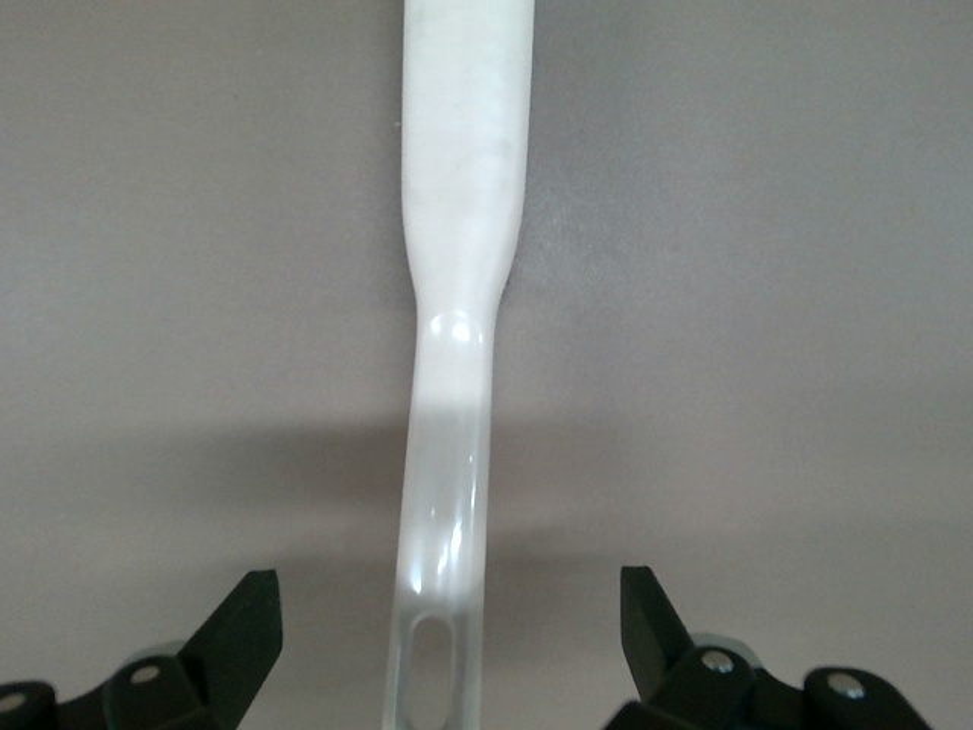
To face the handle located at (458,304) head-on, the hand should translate 0.1 centimeters right and 7.6 centimeters up.
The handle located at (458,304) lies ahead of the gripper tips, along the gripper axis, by 2.2 centimeters.
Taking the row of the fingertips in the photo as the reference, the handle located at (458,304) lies above it.
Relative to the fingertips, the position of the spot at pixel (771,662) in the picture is lower.
